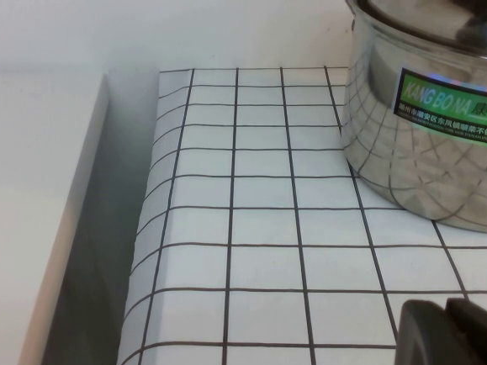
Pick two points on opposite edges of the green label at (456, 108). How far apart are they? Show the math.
True span: about 3.1 cm
Edge pixels: (450, 135), (462, 86)
Span in the image = sqrt((462 - 450)^2 + (135 - 86)^2) = 50 px
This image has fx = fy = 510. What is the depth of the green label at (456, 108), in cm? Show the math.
Depth = focal length * true span / span in the image = 510 * 3.1 / 50 = 31.6 cm
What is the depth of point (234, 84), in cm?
47.5
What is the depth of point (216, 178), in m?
0.372
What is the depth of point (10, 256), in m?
0.320
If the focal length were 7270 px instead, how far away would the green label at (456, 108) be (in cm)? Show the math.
Depth = focal length * true span / span in the image = 7270 * 3.1 / 50 = 450.7 cm
